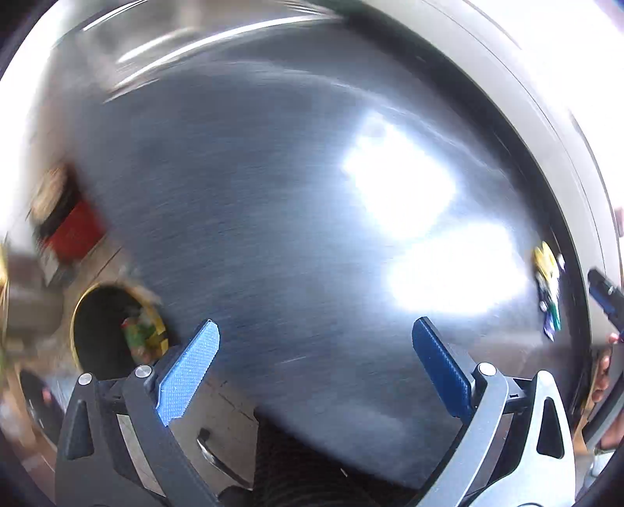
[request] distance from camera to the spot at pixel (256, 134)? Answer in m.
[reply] 0.179 m.
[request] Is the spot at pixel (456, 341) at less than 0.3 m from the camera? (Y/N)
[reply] Y.
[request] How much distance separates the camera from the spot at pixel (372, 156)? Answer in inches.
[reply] 8.1 in.
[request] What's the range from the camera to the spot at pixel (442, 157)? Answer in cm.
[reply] 24.2 cm.
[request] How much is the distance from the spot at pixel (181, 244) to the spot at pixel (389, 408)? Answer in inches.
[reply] 7.7 in.
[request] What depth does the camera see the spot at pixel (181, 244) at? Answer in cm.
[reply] 14.3 cm.
